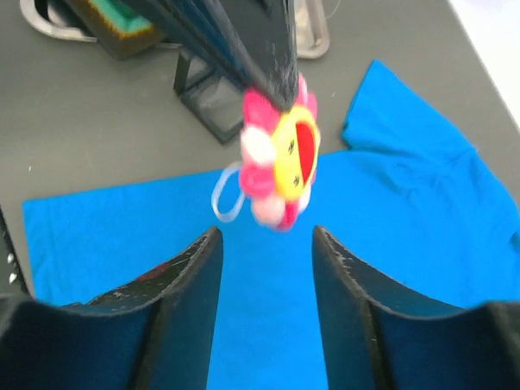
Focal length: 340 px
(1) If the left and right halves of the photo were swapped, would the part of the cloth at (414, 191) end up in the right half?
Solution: no
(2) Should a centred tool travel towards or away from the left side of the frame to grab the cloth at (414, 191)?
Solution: away from
